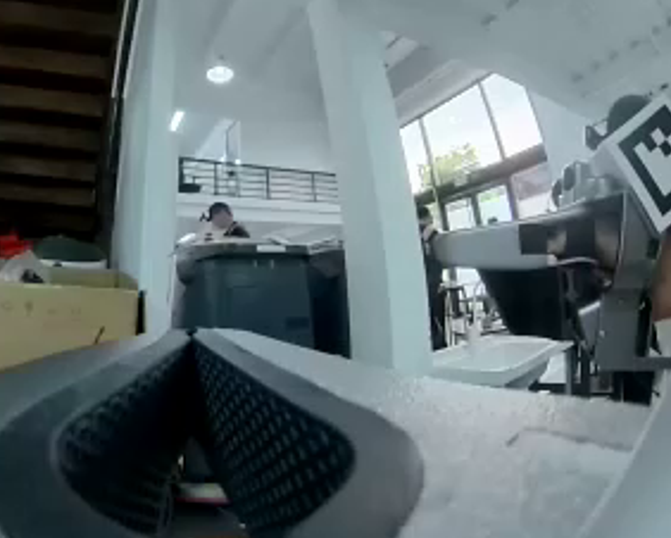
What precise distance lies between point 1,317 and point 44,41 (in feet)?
5.893

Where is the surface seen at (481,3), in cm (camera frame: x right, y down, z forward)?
(123.5, -179.6, 228.4)

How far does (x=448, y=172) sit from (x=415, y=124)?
1378mm

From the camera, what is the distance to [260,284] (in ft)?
4.923

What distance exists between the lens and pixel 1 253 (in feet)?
2.813

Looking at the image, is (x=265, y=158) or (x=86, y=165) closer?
(x=86, y=165)

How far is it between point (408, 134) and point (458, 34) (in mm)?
5832

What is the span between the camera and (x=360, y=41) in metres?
1.579

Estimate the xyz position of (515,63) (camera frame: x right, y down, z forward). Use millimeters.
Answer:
(1691, -1623, 2899)

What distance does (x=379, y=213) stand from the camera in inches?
57.99

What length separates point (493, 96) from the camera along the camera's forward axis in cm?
651.1

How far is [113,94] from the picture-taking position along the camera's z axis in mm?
1703

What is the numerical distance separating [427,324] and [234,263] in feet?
2.637

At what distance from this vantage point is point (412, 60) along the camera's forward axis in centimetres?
607.8

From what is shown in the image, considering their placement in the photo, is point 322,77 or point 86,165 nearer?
point 322,77

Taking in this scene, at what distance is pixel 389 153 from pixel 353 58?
0.482m

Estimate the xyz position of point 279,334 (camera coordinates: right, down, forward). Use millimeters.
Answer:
(-219, 272, 1538)

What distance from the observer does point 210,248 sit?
1393 millimetres

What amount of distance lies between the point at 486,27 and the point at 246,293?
2803 mm

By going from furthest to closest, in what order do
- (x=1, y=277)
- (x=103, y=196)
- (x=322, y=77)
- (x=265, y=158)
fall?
(x=265, y=158) → (x=103, y=196) → (x=322, y=77) → (x=1, y=277)

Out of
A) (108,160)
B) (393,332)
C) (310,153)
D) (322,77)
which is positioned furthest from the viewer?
(310,153)

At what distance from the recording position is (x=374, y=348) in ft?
5.004

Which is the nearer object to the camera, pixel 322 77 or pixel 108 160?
pixel 322 77
